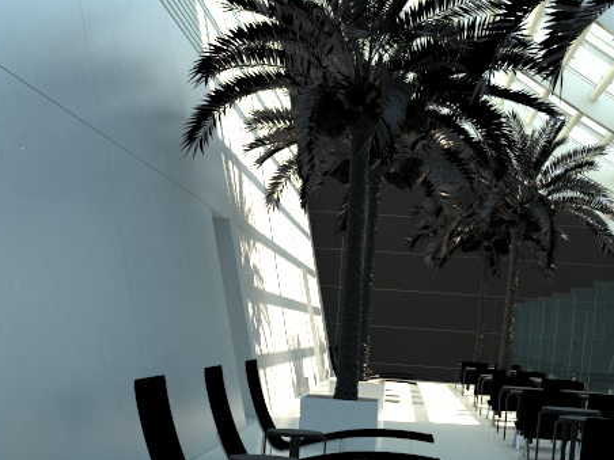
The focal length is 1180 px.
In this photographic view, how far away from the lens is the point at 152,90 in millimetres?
14802

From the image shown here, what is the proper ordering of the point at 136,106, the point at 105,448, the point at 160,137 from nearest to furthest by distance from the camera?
the point at 105,448 → the point at 136,106 → the point at 160,137

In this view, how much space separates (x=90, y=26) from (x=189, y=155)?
4869 millimetres

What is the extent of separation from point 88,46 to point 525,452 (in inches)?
307

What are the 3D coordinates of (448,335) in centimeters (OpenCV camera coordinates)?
(477, 352, 3994)

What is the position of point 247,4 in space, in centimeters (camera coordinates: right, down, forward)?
(-68, -255, 1475)

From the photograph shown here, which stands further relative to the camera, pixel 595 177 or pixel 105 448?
pixel 595 177

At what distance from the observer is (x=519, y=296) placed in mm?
39876

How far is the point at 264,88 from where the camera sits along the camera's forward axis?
16.5m

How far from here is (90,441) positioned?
905 centimetres

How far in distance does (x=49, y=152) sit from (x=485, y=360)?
104ft

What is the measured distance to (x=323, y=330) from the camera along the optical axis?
38.9 meters

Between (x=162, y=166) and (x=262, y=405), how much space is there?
10.7 feet

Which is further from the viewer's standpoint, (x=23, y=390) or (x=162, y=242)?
(x=162, y=242)

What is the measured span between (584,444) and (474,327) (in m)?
29.2

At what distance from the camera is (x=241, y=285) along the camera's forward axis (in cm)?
1979

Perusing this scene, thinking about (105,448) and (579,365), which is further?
(579,365)

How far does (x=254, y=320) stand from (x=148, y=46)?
6878 mm

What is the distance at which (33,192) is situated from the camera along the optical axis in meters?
8.93

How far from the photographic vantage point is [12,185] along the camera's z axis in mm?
8467

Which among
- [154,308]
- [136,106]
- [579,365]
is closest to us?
[154,308]

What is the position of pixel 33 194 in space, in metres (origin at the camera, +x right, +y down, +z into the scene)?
(-1.99, -0.24, 8.91)

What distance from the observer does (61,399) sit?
28.0 feet
